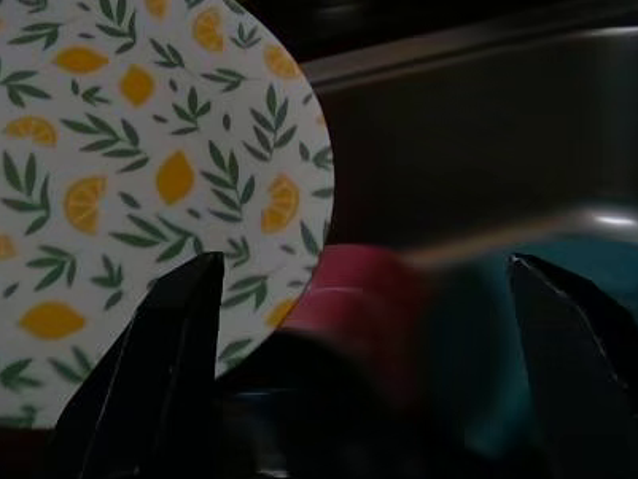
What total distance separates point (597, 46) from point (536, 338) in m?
0.418

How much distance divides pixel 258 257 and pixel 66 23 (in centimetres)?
11.9

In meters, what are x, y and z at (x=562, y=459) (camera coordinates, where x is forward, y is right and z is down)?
(0.094, 0.034, 0.031)

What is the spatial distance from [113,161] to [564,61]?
35.8cm

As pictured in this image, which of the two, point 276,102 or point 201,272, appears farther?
point 276,102

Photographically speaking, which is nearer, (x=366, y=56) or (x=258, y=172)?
(x=258, y=172)

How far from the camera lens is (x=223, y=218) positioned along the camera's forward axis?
232mm

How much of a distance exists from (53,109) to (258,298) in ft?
0.338

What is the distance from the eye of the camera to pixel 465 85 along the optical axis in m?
0.470

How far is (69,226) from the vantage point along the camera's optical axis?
0.707 feet

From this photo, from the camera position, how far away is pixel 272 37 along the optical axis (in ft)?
0.791

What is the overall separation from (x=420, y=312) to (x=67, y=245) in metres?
0.284

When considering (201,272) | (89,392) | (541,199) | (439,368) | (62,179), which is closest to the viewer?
(89,392)

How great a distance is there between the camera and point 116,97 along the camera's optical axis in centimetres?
23.7

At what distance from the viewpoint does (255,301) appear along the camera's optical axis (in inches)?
8.68

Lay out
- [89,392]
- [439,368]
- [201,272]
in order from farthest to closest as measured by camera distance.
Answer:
[439,368] → [201,272] → [89,392]

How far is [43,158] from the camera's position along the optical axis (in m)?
0.225

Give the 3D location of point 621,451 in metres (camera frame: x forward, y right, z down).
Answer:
(0.076, 0.035, 0.024)

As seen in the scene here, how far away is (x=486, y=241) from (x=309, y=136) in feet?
1.050

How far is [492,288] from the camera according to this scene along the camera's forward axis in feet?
1.468

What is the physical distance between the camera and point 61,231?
214 millimetres

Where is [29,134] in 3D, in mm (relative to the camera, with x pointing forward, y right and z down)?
(227, -104, -38)
